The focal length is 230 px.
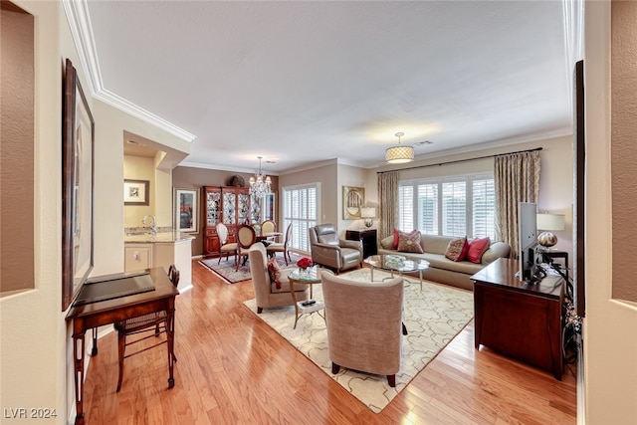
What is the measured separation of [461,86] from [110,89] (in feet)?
11.9

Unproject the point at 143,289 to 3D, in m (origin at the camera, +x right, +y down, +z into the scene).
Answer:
(-1.40, 0.62, 1.88)

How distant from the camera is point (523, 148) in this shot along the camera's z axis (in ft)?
13.6

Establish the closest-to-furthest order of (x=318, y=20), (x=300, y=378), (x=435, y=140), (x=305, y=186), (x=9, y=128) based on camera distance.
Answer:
(x=9, y=128)
(x=318, y=20)
(x=300, y=378)
(x=435, y=140)
(x=305, y=186)

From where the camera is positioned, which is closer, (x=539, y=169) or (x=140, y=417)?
(x=140, y=417)

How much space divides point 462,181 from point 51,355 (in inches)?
231

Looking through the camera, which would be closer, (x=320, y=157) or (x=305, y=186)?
(x=320, y=157)

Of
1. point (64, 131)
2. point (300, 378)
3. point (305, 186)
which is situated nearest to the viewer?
point (64, 131)

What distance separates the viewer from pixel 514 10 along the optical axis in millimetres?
1467

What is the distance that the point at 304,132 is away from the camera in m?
3.91

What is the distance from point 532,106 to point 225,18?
11.6ft

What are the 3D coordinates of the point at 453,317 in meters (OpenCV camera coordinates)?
(1.73, 1.34, 3.00)

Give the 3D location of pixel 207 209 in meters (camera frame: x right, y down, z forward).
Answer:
(-3.09, -0.08, 6.48)

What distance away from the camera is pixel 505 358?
2168mm

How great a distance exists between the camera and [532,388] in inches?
71.2

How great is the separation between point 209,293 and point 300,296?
5.79 feet

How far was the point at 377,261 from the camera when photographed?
3814mm

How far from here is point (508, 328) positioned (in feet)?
6.99

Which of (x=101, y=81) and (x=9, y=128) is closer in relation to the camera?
(x=9, y=128)

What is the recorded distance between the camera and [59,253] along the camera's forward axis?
123 centimetres

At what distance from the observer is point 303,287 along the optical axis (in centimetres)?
311

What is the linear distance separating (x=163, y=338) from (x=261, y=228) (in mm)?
3909

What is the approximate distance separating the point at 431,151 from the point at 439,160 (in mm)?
275
